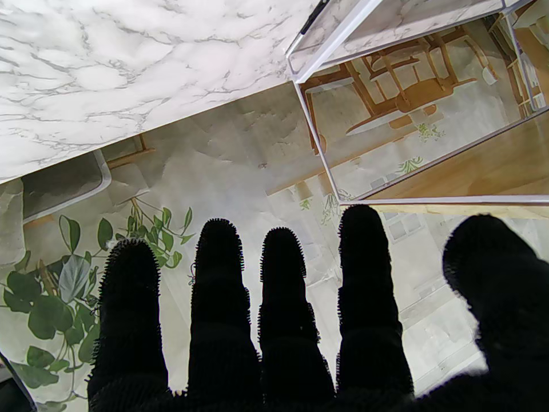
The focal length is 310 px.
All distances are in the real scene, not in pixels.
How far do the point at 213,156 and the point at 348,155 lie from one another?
0.984 ft

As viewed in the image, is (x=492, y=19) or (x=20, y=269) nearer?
(x=20, y=269)

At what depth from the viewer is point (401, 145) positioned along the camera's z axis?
2.412ft

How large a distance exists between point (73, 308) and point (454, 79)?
1.01 m

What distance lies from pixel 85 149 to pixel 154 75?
18.9 centimetres

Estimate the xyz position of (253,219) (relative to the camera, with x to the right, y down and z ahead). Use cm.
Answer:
(-4.2, 2.8, 65.7)

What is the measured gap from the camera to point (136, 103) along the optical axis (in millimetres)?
319

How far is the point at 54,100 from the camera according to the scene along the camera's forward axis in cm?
24.6

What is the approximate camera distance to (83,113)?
29.1 cm

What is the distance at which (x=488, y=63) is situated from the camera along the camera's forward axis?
0.83m

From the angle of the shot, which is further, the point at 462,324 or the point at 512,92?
the point at 512,92

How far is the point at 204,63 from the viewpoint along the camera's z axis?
287 millimetres

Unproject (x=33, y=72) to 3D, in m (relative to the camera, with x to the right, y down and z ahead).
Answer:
(-0.147, -0.082, 0.199)

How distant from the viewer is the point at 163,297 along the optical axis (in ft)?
2.03

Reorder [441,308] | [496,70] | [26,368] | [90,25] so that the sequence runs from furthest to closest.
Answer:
[496,70] > [441,308] > [26,368] > [90,25]

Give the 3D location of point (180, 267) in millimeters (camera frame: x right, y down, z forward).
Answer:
(-183, 122, 628)

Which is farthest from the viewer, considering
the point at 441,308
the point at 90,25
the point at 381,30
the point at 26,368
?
the point at 441,308

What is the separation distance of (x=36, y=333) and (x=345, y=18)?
27.78 inches

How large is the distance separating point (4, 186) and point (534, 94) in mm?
1323

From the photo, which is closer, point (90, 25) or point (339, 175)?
point (90, 25)

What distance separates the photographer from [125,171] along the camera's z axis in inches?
24.94

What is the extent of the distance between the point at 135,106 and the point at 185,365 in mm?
507

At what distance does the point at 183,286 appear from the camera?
0.62 metres
